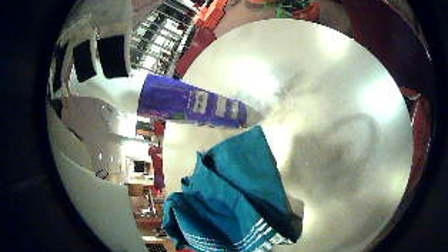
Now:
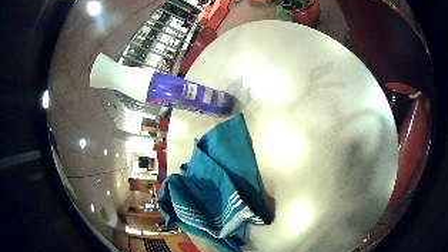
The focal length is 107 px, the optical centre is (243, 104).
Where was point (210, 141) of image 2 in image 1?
[219, 157]
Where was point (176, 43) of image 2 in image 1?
[171, 45]
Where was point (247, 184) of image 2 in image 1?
[272, 208]
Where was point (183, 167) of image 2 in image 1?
[184, 181]
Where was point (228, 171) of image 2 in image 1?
[247, 194]
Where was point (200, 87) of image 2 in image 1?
[210, 96]
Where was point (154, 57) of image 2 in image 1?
[149, 59]
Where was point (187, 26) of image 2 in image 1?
[183, 28]
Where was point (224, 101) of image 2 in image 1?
[238, 112]
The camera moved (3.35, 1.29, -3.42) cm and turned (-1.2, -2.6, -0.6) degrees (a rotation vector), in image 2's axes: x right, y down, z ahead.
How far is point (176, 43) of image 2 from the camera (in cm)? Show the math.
Match in image 1: (171, 45)
Lens distortion: too large to triangulate
Estimated depth ≈ 388.9 cm
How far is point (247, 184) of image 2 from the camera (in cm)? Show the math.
Match in image 1: (272, 208)
Lens distortion: too large to triangulate
Estimated depth ≈ 13.8 cm
